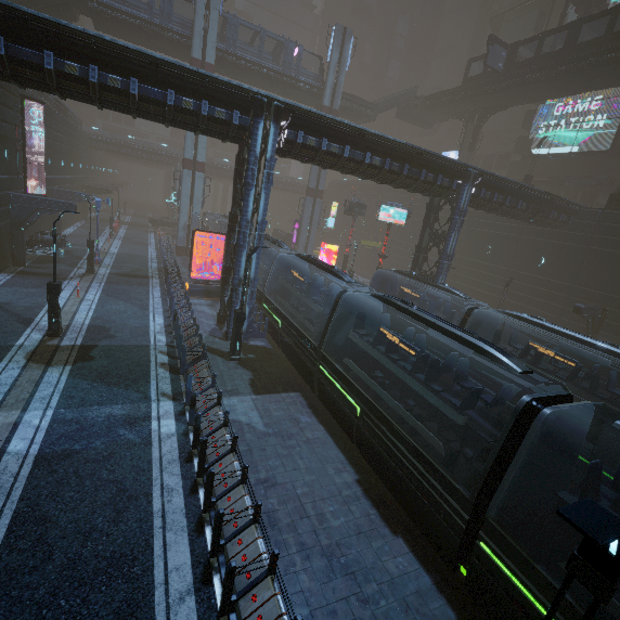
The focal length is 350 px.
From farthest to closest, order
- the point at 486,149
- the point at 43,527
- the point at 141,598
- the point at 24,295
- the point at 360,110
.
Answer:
the point at 486,149
the point at 360,110
the point at 24,295
the point at 43,527
the point at 141,598

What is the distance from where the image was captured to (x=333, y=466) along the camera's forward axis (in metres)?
11.1

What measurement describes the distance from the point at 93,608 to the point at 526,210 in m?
30.3

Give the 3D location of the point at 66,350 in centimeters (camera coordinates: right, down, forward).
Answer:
(-1034, 173, 1525)

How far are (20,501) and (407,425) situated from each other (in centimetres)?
1047

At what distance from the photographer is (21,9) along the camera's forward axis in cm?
1175

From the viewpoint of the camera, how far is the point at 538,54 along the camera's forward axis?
31652mm

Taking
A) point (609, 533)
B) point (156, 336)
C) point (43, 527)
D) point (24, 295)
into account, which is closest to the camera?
point (609, 533)

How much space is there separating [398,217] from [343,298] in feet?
62.4

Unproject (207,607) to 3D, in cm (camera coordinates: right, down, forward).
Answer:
(-197, 577, 680)

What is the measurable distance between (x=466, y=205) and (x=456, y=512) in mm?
19990

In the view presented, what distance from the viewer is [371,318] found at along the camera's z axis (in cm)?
1471

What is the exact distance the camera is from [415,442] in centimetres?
933

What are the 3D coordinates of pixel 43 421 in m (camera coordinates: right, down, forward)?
(-8.11, 3.40, 10.96)

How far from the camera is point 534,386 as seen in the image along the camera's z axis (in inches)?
606

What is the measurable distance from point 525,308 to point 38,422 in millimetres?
34707

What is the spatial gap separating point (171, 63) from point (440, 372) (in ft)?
50.8

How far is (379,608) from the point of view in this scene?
23.8ft

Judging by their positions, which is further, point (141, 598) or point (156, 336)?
point (156, 336)

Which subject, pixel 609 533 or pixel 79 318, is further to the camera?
pixel 79 318

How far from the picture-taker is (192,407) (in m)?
11.6

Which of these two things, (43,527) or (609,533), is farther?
(43,527)

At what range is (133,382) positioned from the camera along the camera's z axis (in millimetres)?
13828
